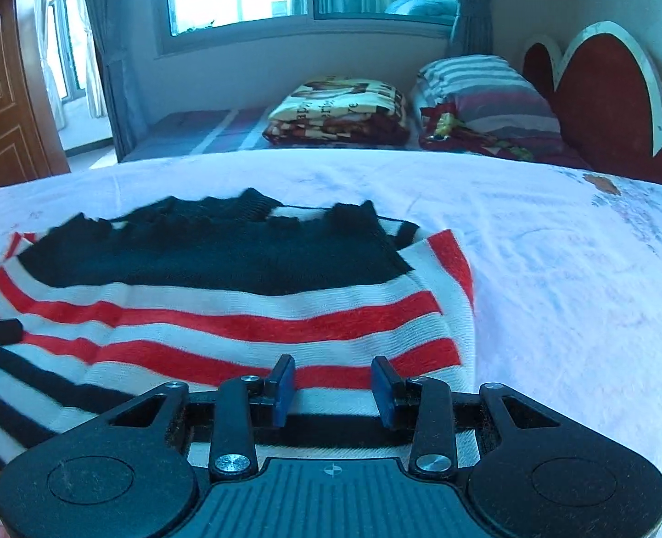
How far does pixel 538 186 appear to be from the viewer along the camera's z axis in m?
0.362

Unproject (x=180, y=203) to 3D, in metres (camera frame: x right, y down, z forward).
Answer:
(-0.160, -0.071, 0.337)

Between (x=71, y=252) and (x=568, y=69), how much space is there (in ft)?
5.764

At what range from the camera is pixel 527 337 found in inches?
7.98

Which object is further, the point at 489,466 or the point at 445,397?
the point at 445,397

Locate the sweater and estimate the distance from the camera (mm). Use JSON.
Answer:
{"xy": [224, 313], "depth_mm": 196}

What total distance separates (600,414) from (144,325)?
288mm

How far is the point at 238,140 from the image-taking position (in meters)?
1.284

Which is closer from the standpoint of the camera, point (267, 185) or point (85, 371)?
point (85, 371)

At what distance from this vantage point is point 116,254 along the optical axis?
26.2 cm

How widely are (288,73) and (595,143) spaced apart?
1.507 meters

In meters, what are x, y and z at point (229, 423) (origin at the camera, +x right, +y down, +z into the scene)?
(-0.023, 0.035, 0.070)

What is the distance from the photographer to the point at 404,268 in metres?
0.223

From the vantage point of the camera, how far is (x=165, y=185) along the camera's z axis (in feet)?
1.277

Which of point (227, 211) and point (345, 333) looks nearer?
point (345, 333)

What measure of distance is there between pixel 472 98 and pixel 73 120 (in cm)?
420.1

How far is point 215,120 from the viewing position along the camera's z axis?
156.4cm

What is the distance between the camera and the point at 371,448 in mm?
136
